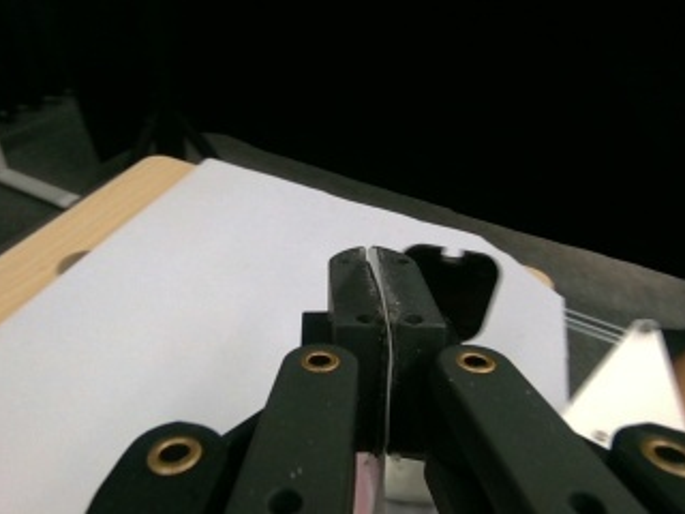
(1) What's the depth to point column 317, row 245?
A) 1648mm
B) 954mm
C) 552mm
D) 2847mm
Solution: C
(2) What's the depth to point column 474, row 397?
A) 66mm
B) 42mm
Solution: A
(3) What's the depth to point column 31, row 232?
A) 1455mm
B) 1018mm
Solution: A
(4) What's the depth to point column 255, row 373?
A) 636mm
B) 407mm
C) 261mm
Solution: B
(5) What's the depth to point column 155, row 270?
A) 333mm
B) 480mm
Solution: B
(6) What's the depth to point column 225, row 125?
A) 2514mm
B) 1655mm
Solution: B
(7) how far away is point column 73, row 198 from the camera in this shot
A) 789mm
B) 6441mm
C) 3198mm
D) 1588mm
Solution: D
